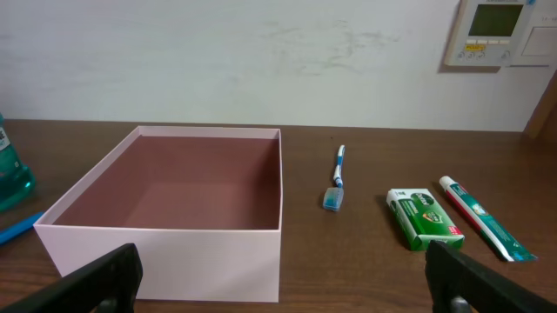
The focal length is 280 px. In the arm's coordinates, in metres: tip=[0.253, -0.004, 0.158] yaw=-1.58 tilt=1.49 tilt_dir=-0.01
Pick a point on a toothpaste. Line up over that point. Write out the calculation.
Toothpaste: at (511, 250)
Going straight down, the gripper lands: below the picture
Error right in the picture ~ 0.263 m
Error up in the picture ~ 0.155 m
Picture right, in the arm's axes = (cos(yaw), sin(yaw)) = (cos(-1.58), sin(-1.58)) = (-0.009, -1.000)
Picture up, in the arm's axes = (-sin(yaw), cos(yaw)) = (1.000, -0.009)
Move = error right * picture right + error up * picture up = 0.263 * (-0.009, -1.000) + 0.155 * (1.000, -0.009) = (0.153, -0.264) m
Goal = tip + move = (0.253, -0.004) + (0.153, -0.264) = (0.406, -0.268) m
Length of the move = sqrt(0.153**2 + (-0.264)**2) = 0.305 m
Lined up already (within 0.02 m)? 0.305 >= 0.02, so no
